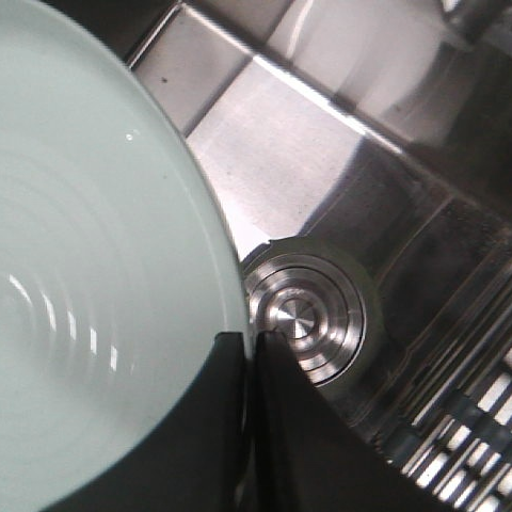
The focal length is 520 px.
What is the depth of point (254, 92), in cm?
48.2
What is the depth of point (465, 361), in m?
0.25
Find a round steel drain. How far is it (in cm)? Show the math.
Location: (305, 314)
Edges: (261, 252), (372, 358)
Apparent span = sqrt((372 - 261)^2 + (358 - 252)^2) = 153 px
True span ≈ 12.9 cm
Depth = focal length * true span / apparent span = 520 * 12.9 / 153 = 43.8 cm
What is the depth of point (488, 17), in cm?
22.9
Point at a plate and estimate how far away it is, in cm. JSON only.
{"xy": [41, 268], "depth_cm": 14.8}
